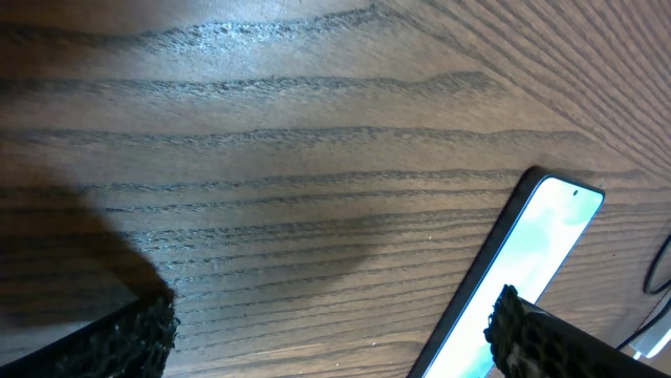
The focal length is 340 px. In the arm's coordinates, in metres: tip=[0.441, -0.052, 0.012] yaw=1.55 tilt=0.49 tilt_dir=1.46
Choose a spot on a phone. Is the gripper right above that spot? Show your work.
Phone: at (553, 205)
Where the gripper would land: (300, 261)
Offset right in the image ≈ 0.127 m
Offset up in the image ≈ -0.008 m (as if seen from straight overhead; perspective puts the point's pixel above the landing spot)
Image right, in the arm's axes = (cos(yaw), sin(yaw)) = (cos(1.55), sin(1.55)) = (0.021, 1.000)
Image up, in the arm's axes = (-sin(yaw), cos(yaw)) = (-1.000, 0.021)
Move = offset right × image right + offset up × image up = 0.127 × (0.021, 1.000) + (-0.008) × (-1.000, 0.021) = (0.011, 0.127) m
Target = tip + move = (0.441, -0.052) + (0.011, 0.127) = (0.452, 0.075) m
Distance to move = √(0.011² + 0.127²) = 0.127 m
Lined up (within 0.02 m)? 0.127 ≥ 0.02, so no
